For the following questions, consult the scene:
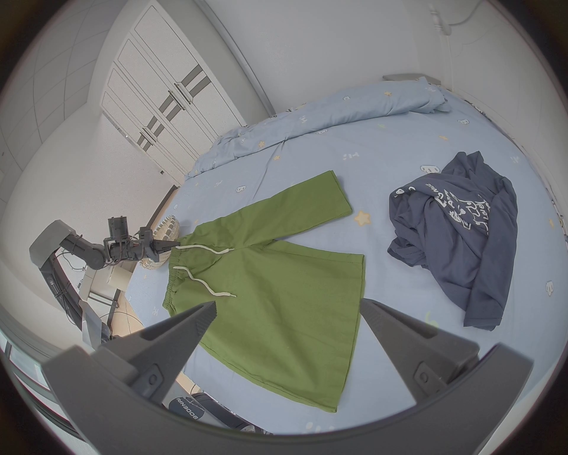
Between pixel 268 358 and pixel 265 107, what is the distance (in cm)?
190.1

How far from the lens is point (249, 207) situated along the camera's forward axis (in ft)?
1.441

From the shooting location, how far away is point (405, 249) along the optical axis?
199 millimetres

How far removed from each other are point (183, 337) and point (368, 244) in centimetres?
29.4

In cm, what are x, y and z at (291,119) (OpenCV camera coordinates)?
(3.8, -51.5, 63.9)

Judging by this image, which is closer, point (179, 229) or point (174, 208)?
point (179, 229)

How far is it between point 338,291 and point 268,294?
0.441 ft

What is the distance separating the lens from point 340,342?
0.194m

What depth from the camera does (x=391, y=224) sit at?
0.262 metres

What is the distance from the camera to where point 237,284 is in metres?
0.332

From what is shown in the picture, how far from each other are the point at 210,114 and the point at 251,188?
1116mm

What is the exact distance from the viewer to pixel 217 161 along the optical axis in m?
0.874

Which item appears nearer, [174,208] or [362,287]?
[362,287]

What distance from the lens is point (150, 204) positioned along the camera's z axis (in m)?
2.586

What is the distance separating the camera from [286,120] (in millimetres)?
655

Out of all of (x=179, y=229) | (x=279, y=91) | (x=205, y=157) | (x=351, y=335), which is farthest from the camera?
(x=279, y=91)

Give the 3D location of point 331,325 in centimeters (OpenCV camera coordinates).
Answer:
(7.7, 15.6, 21.5)

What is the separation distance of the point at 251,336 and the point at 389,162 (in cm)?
52.3

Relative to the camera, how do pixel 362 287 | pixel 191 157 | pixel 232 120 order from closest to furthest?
pixel 362 287, pixel 232 120, pixel 191 157

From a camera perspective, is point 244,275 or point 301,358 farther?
point 244,275

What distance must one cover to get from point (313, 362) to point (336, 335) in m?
0.057

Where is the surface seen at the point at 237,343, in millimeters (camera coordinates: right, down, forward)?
(-87, 218, 241)

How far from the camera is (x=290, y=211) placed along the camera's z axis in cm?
38.1
